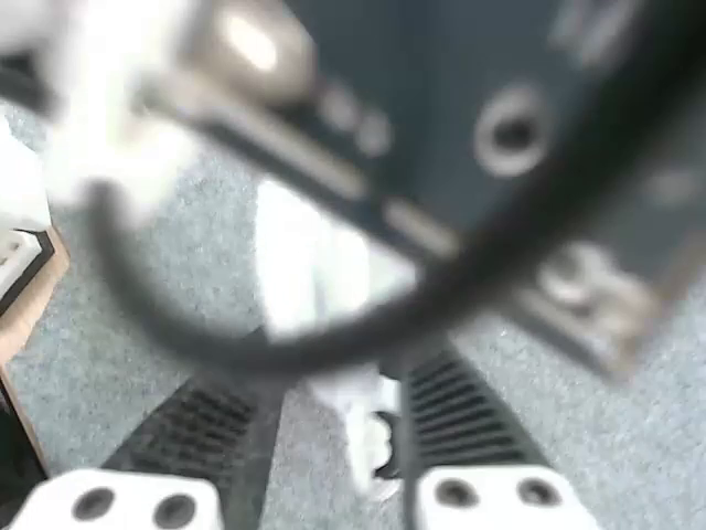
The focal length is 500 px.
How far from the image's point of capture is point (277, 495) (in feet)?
0.97

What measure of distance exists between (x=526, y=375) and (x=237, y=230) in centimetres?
21.7

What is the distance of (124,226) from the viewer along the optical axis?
289mm

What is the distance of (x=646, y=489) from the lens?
1.183 feet

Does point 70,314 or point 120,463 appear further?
point 70,314

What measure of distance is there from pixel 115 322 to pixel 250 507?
22.5cm

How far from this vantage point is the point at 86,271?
28.3cm

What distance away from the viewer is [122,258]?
0.29 metres

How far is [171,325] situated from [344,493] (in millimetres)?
145

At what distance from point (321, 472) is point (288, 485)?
21 millimetres

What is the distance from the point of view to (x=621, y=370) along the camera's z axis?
365 millimetres

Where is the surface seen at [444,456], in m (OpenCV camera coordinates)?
(0.017, 0.034, 0.085)

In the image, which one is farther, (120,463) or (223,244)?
(223,244)

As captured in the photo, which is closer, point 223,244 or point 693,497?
point 223,244

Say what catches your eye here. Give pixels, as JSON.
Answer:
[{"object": "dark circuit board", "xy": [463, 99]}, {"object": "looping black cable", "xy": [332, 343]}, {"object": "white strip", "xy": [359, 432]}]

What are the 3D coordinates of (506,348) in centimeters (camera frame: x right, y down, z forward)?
(11.0, 6.2, 34.3)

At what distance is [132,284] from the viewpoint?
0.29 meters

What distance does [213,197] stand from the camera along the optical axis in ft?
0.99
